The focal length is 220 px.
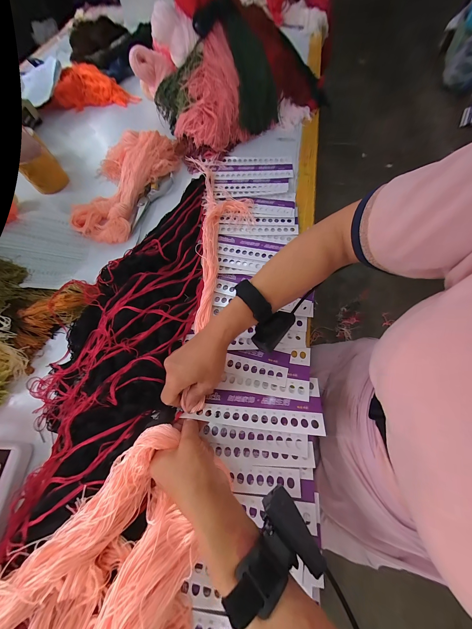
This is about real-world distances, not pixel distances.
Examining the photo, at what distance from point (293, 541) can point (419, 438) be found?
0.513 ft

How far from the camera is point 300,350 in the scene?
36.7cm

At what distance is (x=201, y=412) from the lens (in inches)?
12.85

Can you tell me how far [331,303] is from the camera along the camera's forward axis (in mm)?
1174

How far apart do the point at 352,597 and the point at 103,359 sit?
3.873 feet

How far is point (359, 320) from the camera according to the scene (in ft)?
3.581

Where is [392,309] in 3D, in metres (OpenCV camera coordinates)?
(0.735, -0.025, 1.049)

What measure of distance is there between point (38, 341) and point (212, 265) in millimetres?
346

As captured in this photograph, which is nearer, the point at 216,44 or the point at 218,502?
the point at 218,502

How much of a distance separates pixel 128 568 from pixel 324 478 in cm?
28.8

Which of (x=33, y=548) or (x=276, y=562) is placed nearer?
(x=276, y=562)

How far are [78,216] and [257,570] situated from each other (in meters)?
0.645

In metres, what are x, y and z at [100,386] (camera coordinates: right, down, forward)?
(-0.201, 0.107, 0.332)

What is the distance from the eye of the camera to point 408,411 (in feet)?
0.651

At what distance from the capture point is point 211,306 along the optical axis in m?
0.401

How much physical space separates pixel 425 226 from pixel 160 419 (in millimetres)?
379

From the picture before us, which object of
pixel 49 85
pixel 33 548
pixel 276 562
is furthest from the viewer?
pixel 49 85

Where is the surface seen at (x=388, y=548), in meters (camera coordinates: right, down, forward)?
(0.212, 0.326, 0.310)

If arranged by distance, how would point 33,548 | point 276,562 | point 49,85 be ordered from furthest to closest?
point 49,85 > point 33,548 > point 276,562

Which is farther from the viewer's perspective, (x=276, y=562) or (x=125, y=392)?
(x=125, y=392)

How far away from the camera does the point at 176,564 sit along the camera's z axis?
0.249m

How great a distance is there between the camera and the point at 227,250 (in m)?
0.465

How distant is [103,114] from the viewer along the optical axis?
0.803 m
